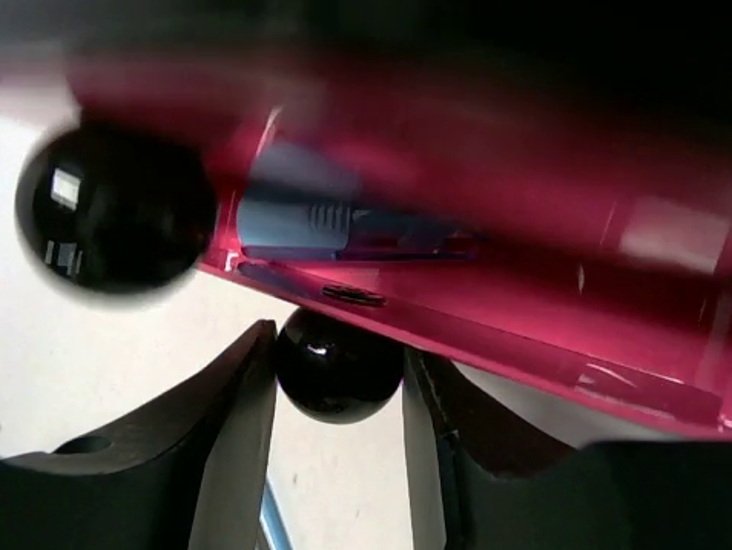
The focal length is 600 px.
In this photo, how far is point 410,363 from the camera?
0.12m

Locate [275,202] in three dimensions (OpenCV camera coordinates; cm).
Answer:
(-1.8, -1.4, 11.9)

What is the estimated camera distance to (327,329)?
132 mm

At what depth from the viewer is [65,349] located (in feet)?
1.45

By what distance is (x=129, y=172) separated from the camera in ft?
0.30

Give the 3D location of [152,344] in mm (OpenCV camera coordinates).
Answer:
(-130, 42, 365)

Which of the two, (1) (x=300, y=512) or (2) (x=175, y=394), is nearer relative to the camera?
(2) (x=175, y=394)

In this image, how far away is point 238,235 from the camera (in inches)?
4.78

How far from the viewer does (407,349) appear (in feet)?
0.43

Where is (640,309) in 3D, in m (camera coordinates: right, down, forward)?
(0.051, 0.006, 0.112)

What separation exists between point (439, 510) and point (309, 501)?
0.20 metres

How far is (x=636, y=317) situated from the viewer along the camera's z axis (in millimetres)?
112

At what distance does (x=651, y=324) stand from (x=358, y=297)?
0.185 feet

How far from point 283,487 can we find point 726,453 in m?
0.26

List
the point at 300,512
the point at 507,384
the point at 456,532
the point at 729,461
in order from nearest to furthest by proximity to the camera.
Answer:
1. the point at 729,461
2. the point at 456,532
3. the point at 507,384
4. the point at 300,512

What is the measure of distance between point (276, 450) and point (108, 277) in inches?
8.05

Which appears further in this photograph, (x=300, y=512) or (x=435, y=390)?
(x=300, y=512)

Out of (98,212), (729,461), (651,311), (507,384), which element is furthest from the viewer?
(507,384)

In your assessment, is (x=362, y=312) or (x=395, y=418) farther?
(x=395, y=418)

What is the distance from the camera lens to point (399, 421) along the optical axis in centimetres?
23.8

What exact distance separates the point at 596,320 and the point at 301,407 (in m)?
0.07

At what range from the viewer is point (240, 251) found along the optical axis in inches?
4.87
